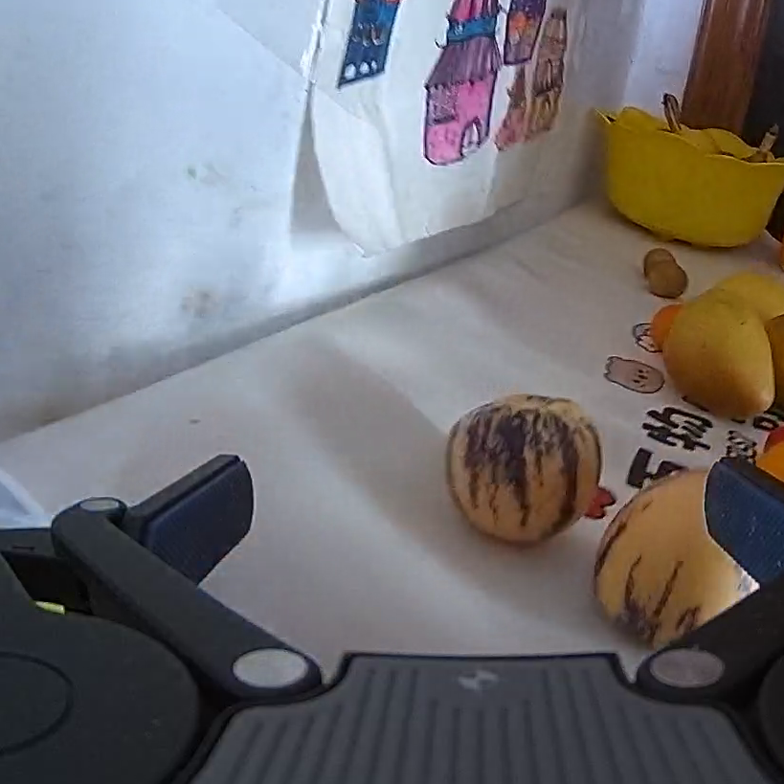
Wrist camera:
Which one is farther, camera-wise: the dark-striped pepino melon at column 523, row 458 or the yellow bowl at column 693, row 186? the yellow bowl
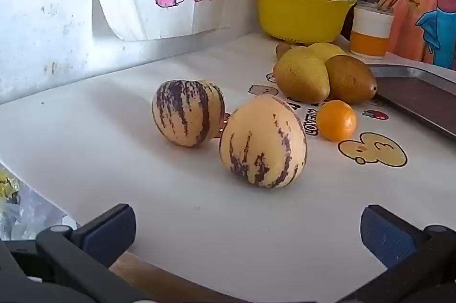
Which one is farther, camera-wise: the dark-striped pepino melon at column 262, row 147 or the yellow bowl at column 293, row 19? the yellow bowl
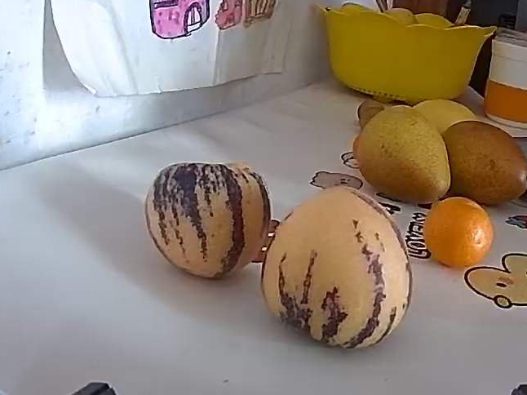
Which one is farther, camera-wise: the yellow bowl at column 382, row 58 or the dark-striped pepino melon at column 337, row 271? the yellow bowl
